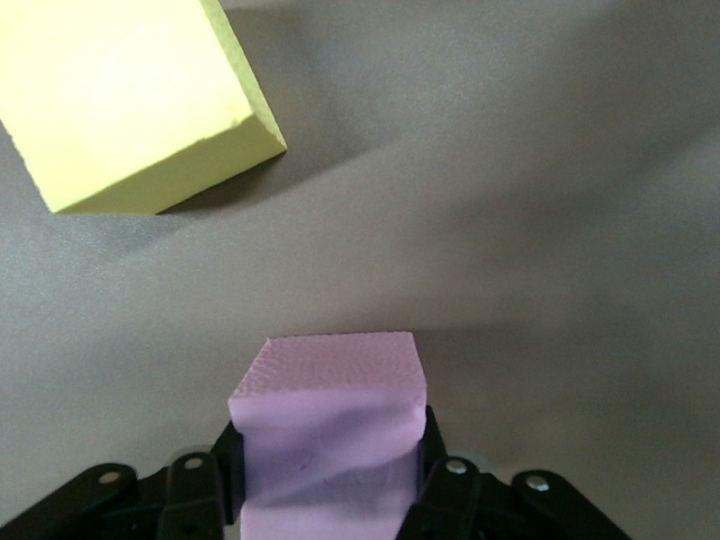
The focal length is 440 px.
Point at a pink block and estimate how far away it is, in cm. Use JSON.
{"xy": [329, 407], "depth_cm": 12.8}
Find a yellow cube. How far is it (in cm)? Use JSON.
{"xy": [133, 106], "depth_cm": 11.6}
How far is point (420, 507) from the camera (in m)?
0.09
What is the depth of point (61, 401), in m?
0.19
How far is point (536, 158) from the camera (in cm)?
17.3
